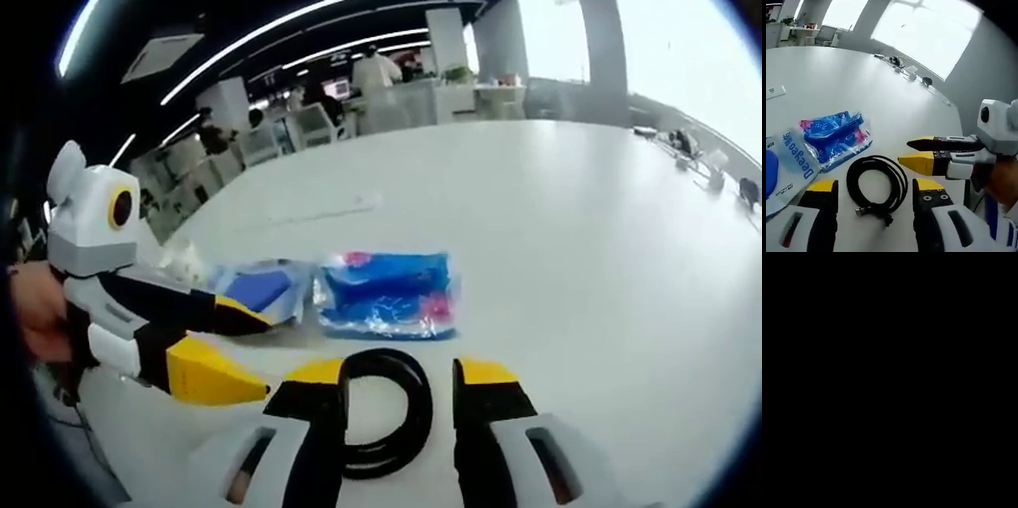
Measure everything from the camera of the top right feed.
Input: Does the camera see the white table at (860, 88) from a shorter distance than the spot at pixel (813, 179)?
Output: no
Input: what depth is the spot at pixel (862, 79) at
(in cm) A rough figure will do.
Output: It's about 50 cm away.
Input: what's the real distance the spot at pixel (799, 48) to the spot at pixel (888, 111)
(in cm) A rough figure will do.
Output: The distance is about 72 cm.
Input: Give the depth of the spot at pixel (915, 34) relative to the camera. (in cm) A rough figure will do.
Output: Estimated at 172 cm.
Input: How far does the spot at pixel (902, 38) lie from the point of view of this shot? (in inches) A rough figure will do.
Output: About 73 in.
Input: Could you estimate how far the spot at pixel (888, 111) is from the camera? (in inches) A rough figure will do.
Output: Looks like 16 in.
